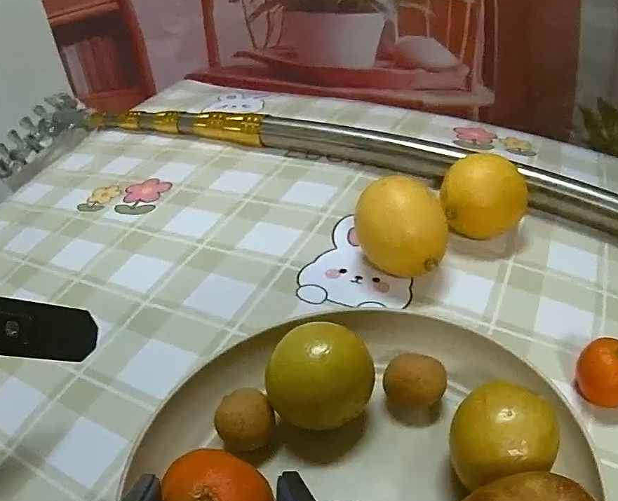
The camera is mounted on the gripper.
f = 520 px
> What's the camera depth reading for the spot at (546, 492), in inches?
5.6
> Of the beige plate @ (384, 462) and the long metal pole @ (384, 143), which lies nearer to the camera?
beige plate
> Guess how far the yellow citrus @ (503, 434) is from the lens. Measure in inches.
7.0
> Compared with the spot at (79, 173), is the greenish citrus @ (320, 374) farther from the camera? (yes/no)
No.
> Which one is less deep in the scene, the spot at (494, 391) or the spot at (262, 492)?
spot at (262, 492)
